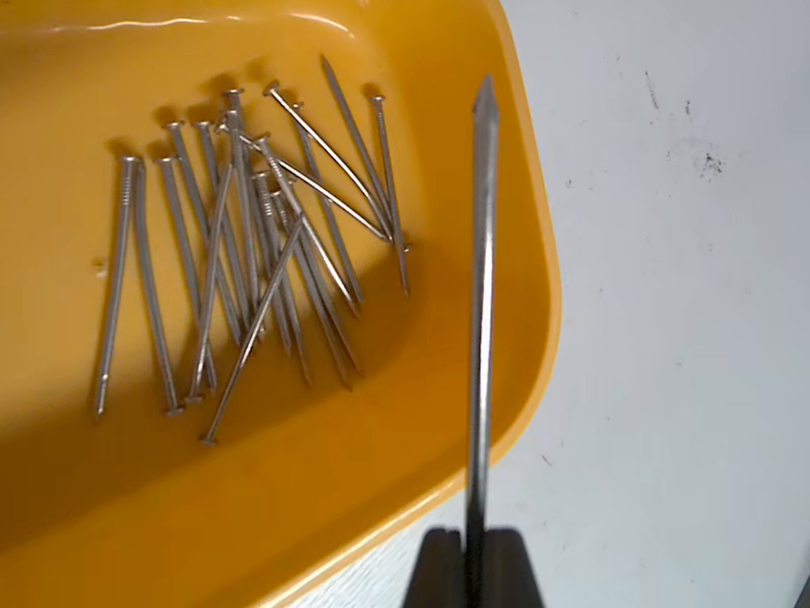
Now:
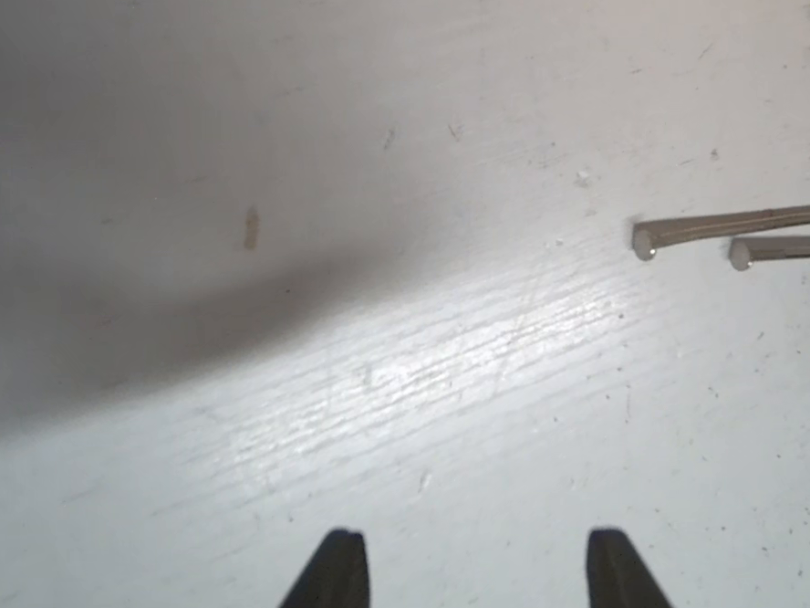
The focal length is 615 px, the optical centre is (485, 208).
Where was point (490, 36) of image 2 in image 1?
out of view
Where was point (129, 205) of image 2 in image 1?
out of view
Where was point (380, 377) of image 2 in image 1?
out of view
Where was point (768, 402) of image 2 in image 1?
out of view
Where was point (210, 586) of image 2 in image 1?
out of view
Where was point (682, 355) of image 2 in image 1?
out of view
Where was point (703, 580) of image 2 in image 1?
out of view
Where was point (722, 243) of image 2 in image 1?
out of view
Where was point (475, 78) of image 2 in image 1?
out of view
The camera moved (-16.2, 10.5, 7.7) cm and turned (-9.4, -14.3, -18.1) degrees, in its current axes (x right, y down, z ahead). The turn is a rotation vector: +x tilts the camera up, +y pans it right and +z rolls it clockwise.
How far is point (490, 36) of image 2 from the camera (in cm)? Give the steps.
In image 1: out of view, so can't triangulate
Depth ≈ 12.2 cm
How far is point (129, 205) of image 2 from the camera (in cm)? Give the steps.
In image 1: out of view, so can't triangulate
Depth ≈ 10.6 cm
